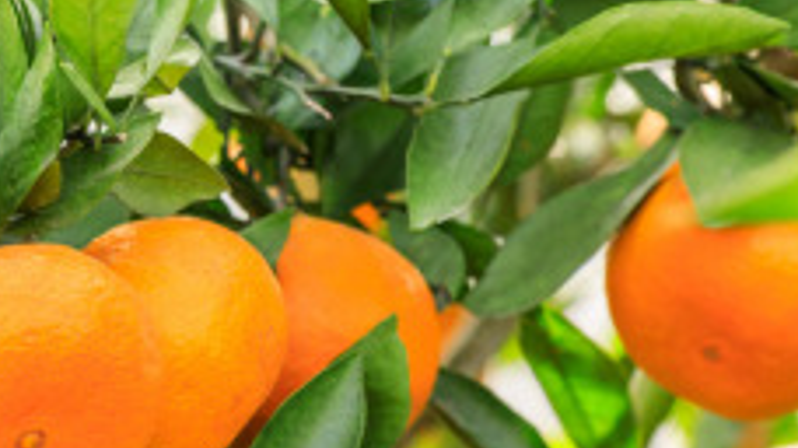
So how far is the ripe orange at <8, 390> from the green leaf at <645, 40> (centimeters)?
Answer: 20.0
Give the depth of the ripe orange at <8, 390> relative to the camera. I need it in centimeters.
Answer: 64.5
